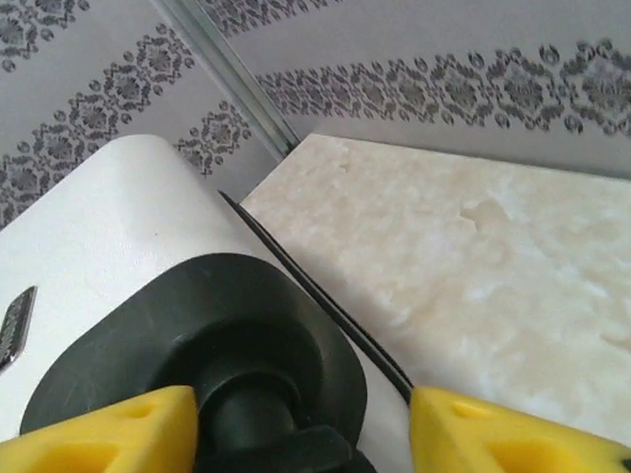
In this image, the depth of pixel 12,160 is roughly 0.60 meters.
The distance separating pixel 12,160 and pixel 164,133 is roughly 0.20 meters.
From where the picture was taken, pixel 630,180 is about 0.33 meters away.
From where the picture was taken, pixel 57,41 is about 0.59 meters away.
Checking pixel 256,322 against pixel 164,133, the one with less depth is pixel 256,322.
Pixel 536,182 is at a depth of 0.38 meters.
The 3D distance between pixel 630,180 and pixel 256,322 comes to 0.32 meters.
